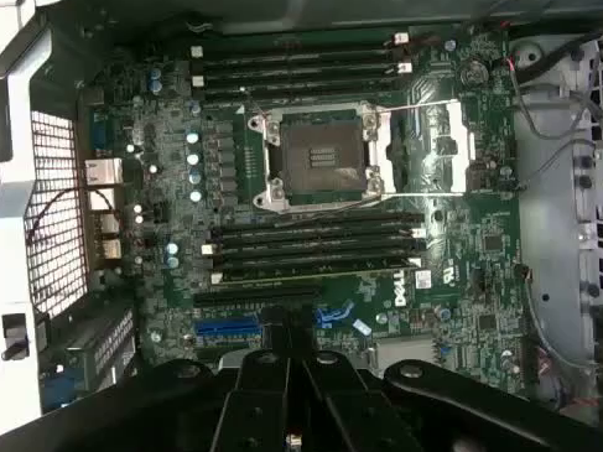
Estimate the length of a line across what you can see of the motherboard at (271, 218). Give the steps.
True size ≈ 30.6 cm
Endpoints: (95, 227), (517, 207)
Apparent size = sqrt((517 - 95)^2 + (227 - 207)^2) = 422 px
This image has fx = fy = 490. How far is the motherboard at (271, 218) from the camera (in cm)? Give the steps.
Distance = focal length * true size / apparent size = 490 * 30.6 / 422 = 35.5 cm
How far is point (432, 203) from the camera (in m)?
0.359
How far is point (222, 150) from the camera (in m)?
0.351
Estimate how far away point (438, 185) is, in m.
0.357
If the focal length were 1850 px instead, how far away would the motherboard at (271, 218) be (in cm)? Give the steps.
Distance = focal length * true size / apparent size = 1850 * 30.6 / 422 = 134.1 cm
